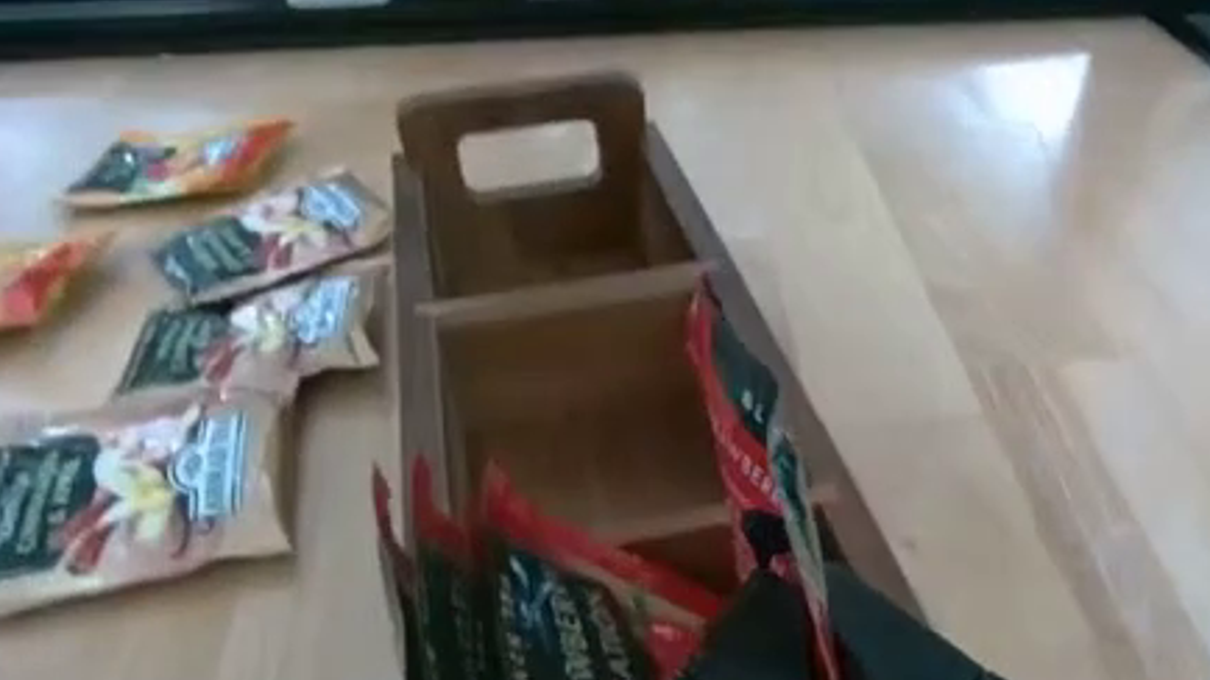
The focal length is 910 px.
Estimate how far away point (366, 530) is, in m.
0.217
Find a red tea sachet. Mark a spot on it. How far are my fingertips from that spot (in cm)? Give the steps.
Where the fingertips would meet: at (791, 587), depth ≈ 11.0 cm
Red tea sachet: at (157, 165), depth ≈ 35.2 cm
Forward = object depth - fingertip depth = 35.2 - 11.0 = 24.2 cm
Right of the fingertips ≈ -22.6 cm
Down from the fingertips ≈ -12.3 cm
Distance = sqrt(forward^2 + right^2 + down^2) = sqrt(24.2^2 + (-22.6)^2 + (-12.3)^2) = 35.3 cm
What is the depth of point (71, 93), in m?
0.409
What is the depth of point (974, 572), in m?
0.207
